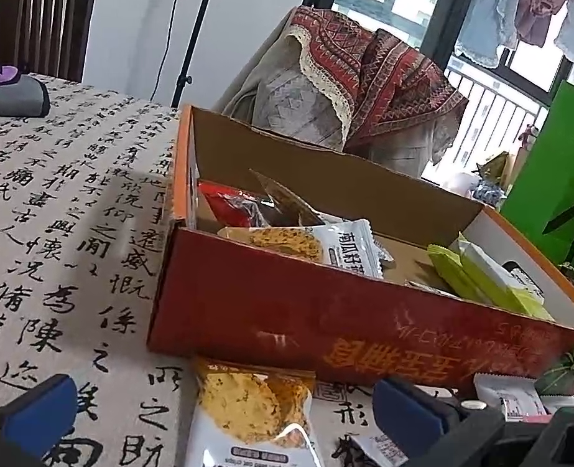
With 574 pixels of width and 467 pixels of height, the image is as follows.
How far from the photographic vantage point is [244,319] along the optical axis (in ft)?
0.678

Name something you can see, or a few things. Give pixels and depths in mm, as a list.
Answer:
- red cardboard box [331,323]: 215 mm
- oat-crisp packet [253,434]: 178 mm

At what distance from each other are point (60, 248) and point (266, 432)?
0.165 metres

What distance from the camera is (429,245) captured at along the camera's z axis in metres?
0.446

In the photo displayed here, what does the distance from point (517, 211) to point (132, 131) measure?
552 millimetres

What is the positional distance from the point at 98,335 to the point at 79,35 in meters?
1.005

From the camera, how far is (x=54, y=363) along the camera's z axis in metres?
0.181

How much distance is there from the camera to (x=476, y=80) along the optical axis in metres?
3.519

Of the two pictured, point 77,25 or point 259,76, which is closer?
point 77,25

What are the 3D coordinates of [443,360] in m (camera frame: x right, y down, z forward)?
(0.089, 0.069, 0.245)

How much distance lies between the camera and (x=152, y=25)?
1615 millimetres

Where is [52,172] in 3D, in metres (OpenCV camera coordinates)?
(-0.185, -0.051, 0.336)

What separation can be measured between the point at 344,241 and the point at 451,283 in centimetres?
20.0

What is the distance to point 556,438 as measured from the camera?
76mm

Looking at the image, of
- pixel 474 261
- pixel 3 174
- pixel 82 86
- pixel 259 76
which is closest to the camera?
pixel 3 174

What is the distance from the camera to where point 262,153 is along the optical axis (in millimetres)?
406

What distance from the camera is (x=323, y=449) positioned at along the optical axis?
0.197 m

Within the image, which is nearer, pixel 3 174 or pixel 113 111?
pixel 3 174
